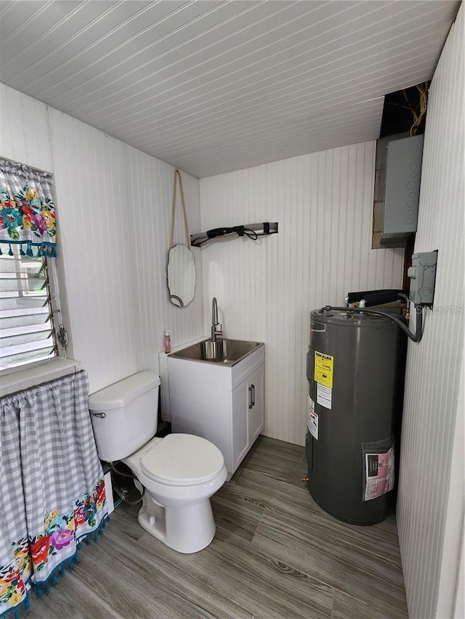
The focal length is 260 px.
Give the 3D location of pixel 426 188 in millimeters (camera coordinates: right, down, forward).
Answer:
(884, -552, 1189)

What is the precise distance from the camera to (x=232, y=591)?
3.99 feet

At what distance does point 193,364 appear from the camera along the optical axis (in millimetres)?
1846

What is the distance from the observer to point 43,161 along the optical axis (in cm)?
133

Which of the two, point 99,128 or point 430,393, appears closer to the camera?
point 430,393

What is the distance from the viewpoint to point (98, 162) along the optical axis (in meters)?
1.58

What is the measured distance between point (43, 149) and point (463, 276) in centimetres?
186

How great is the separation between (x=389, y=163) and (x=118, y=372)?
199 cm

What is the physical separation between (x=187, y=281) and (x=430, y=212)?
1.71 metres

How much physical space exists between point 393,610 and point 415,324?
1248 mm

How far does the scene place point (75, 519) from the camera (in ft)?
4.57

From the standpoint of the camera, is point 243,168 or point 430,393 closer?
point 430,393

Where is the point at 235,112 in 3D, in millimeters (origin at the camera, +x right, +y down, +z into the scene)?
(14, -1088, 1439)

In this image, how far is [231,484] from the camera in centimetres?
184

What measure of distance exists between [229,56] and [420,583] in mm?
2179

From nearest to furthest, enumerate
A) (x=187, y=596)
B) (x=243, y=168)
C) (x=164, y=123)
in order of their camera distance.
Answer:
(x=187, y=596), (x=164, y=123), (x=243, y=168)

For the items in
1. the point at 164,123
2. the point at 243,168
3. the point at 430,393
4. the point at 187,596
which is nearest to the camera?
the point at 430,393

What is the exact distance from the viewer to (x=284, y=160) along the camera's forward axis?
2.04 metres

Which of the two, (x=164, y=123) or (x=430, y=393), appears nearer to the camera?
(x=430, y=393)

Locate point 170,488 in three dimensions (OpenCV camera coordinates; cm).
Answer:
(-31, 89, 130)

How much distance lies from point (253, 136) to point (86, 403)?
6.28 ft

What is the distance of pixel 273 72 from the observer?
116 cm

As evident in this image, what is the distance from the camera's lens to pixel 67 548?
1329 mm
